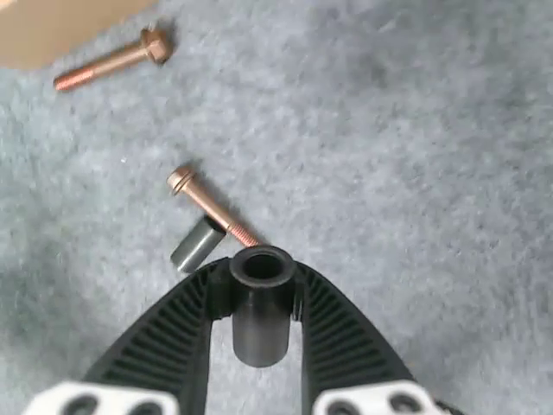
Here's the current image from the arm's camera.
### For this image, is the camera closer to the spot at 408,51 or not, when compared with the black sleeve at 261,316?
no

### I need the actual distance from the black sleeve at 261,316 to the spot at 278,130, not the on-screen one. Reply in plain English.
I get 5.6 in.

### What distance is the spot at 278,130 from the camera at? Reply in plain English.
The camera is 9.1 in from the spot at 278,130.

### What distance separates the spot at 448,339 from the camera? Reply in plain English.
I'd estimate 9.7 in.

